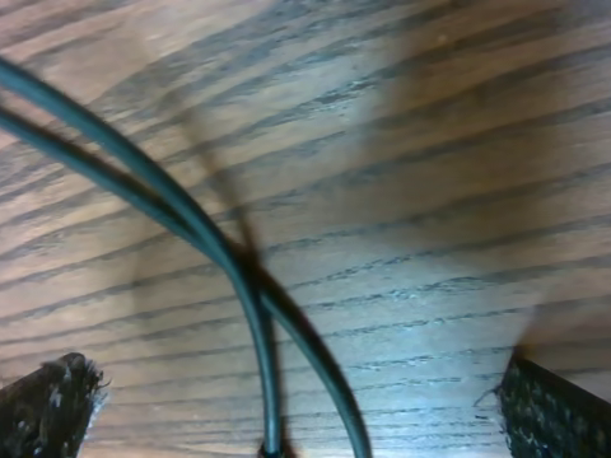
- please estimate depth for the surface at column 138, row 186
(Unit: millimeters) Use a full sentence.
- The camera is separated from the surface at column 138, row 186 by 95 millimeters.
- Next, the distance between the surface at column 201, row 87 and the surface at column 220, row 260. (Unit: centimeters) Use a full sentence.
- The distance of the surface at column 201, row 87 from the surface at column 220, row 260 is about 3.8 centimeters.
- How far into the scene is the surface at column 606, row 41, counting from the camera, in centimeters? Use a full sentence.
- The surface at column 606, row 41 has a depth from the camera of 6.6 centimeters.
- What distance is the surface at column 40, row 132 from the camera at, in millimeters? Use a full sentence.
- The range from the camera to the surface at column 40, row 132 is 96 millimeters.
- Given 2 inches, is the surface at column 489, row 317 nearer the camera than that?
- No
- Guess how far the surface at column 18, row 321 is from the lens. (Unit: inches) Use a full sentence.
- From the viewpoint of this photo, the surface at column 18, row 321 is 5.0 inches away.
